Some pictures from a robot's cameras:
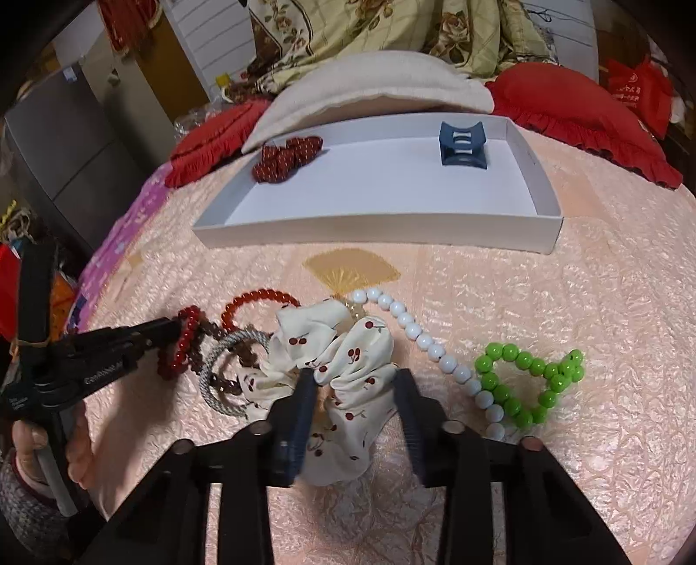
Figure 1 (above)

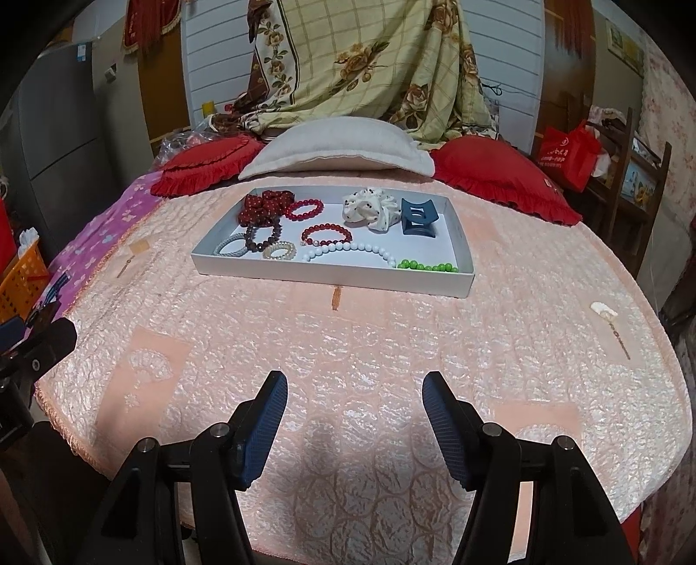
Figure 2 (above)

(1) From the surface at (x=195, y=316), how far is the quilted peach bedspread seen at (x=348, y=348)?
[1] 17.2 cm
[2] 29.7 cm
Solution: 1
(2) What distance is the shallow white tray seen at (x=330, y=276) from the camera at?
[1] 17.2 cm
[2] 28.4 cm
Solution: 2
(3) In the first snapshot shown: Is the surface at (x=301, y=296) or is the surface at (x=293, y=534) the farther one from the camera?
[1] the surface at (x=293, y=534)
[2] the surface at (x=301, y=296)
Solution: 2
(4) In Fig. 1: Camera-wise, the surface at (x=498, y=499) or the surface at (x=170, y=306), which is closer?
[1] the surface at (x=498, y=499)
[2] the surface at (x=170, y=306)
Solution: 1
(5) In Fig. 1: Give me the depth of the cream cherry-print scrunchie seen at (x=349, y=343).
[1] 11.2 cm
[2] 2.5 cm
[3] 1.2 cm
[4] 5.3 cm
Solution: 1
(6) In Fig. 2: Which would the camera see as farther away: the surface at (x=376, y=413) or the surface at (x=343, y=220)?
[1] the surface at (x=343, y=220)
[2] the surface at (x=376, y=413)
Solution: 1
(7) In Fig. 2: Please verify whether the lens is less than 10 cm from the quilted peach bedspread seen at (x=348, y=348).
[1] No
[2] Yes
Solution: 1
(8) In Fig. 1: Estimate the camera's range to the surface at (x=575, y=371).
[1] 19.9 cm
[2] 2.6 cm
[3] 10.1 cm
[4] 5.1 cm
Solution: 3
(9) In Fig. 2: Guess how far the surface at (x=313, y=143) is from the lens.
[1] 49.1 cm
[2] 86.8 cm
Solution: 1
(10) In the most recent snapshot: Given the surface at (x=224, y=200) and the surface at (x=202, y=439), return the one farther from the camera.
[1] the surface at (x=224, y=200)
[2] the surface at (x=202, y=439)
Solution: 1
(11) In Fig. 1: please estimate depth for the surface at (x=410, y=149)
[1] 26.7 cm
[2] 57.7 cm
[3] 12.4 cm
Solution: 1
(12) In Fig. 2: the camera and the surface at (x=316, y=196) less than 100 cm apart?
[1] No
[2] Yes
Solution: 2
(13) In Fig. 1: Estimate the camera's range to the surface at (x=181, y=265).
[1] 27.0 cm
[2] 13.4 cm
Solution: 1
